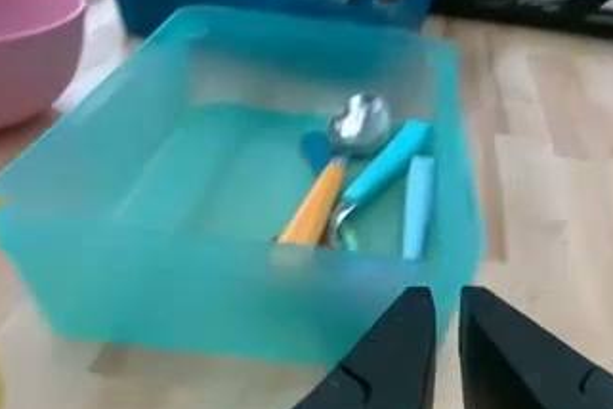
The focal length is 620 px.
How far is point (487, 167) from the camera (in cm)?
42.0
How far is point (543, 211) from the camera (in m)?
0.382
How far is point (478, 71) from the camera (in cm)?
57.0
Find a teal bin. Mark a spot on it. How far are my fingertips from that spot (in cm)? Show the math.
Where the fingertips would meet: at (450, 311), depth ≈ 11.0 cm
Teal bin: at (151, 193), depth ≈ 34.9 cm
Forward = object depth - fingertip depth = 34.9 - 11.0 = 23.9 cm
Right of the fingertips ≈ -14.6 cm
Down from the fingertips ≈ -2.4 cm
Total distance = √(forward² + right² + down²) = √(23.9² + (-14.6)² + (-2.4)²) = 28.1 cm
